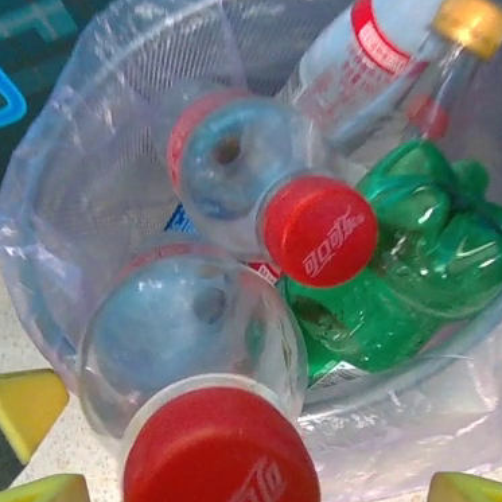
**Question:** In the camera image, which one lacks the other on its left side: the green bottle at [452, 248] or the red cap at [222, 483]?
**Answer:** the red cap

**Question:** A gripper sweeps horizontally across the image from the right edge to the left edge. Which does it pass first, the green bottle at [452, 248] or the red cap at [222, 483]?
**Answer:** the green bottle

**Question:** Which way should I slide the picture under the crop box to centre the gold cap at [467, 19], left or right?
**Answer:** left

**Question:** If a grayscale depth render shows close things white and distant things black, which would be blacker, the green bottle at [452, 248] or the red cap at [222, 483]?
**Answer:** the green bottle

